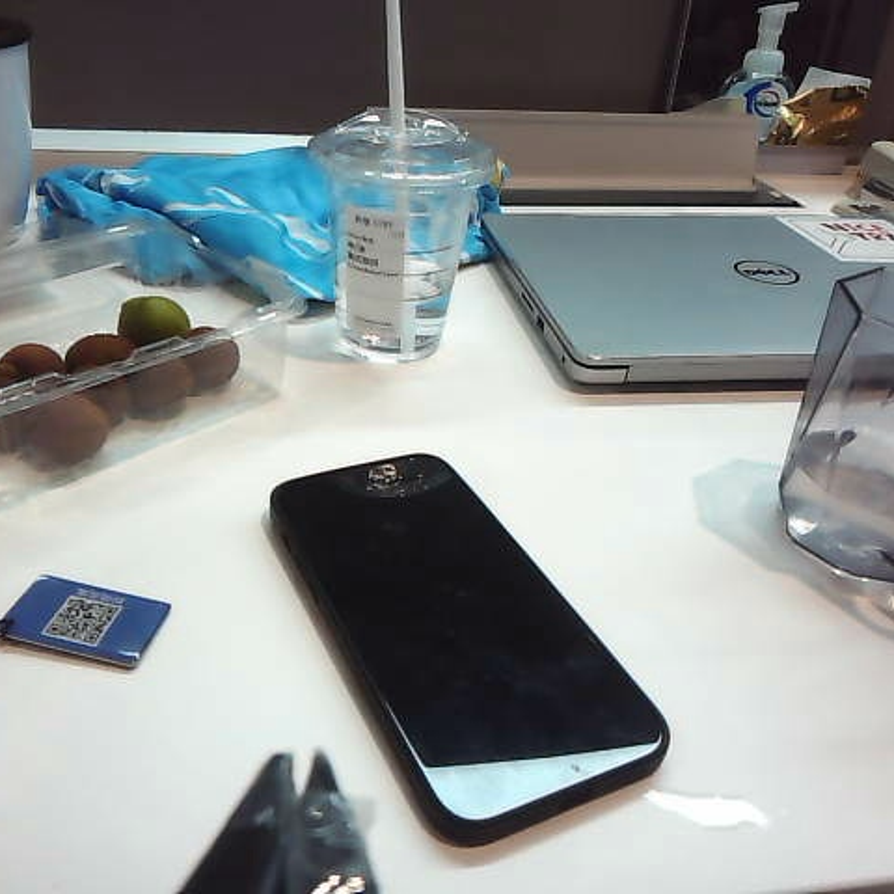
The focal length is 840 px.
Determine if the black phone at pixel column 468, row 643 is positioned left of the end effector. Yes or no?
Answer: No.
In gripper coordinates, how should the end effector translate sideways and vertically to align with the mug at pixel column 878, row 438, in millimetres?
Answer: 184 millimetres to the right, 64 millimetres down.
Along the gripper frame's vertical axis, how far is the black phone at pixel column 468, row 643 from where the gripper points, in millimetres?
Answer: 113 millimetres down.
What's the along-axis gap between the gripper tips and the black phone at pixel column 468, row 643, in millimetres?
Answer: 150 millimetres.
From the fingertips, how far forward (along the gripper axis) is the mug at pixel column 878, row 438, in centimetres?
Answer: 20.3 centimetres.
